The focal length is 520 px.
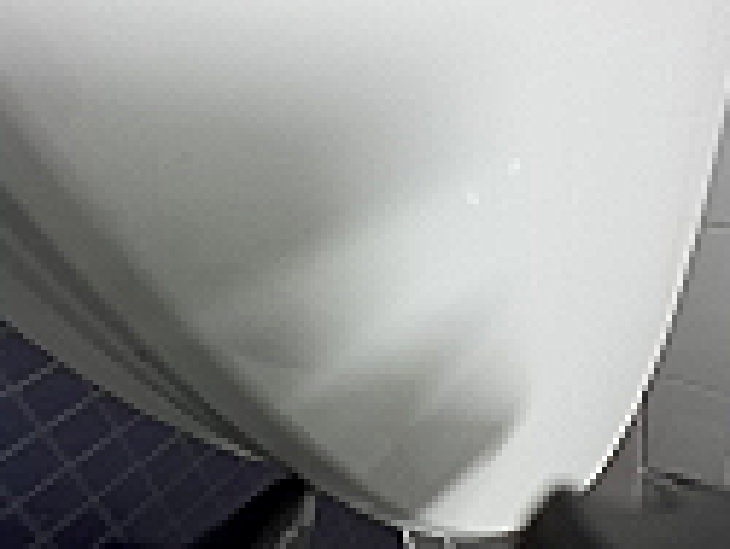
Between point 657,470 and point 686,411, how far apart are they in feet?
0.312

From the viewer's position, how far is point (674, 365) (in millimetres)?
456

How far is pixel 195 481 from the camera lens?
2.093 feet

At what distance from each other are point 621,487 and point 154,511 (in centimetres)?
53.5

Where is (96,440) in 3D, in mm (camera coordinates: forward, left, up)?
(543, 277, -172)

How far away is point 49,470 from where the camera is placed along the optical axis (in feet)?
1.685

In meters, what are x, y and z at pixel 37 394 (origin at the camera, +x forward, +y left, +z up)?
(0.497, 0.307, -0.113)

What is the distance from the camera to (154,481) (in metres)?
0.598

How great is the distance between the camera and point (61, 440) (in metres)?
0.518

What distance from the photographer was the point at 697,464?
19.11 inches

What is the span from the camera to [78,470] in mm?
534

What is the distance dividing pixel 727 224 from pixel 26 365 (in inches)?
23.70

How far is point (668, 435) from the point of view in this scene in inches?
19.43

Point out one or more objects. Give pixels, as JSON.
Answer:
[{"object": "closed lid", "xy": [341, 219]}]
